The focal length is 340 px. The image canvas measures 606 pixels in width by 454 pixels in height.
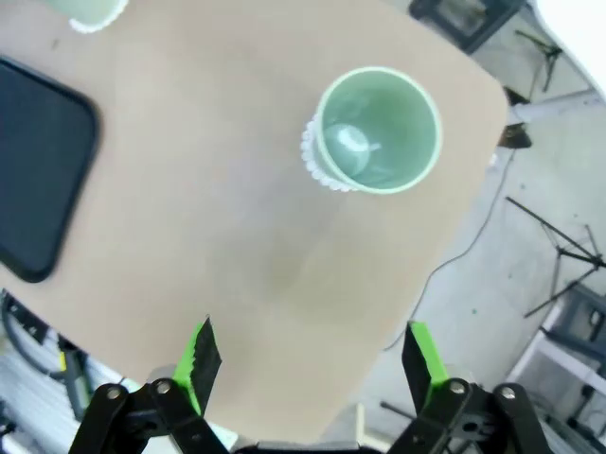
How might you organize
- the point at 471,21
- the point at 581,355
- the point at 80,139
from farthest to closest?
the point at 581,355 > the point at 471,21 > the point at 80,139

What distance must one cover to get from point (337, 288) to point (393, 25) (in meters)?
0.33

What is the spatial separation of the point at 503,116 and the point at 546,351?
163.8 cm

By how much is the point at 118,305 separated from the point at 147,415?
355mm

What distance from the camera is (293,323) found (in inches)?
15.86

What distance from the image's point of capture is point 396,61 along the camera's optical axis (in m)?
0.36

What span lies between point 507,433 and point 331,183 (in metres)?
0.32

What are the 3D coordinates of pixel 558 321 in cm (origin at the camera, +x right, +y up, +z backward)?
(135.3, -46.0, -146.6)

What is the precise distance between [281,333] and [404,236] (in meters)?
0.19

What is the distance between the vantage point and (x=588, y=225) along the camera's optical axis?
55.95 inches

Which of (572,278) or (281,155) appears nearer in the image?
(281,155)

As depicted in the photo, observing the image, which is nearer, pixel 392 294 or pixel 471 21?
pixel 392 294

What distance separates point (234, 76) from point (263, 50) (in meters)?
0.04

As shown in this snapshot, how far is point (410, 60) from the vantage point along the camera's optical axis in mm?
364

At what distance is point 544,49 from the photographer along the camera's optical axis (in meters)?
1.26

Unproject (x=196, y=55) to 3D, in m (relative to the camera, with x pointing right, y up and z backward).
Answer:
(-0.128, 0.209, -0.346)

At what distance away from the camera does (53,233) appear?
360 millimetres

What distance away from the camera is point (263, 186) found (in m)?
0.38

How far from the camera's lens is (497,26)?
0.87m

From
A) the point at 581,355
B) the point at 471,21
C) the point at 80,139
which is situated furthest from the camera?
the point at 581,355

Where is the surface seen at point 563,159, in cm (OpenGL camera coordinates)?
(128.7, 38.5, -135.5)

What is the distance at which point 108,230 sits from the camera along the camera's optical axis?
370 mm

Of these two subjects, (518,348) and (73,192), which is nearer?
(73,192)
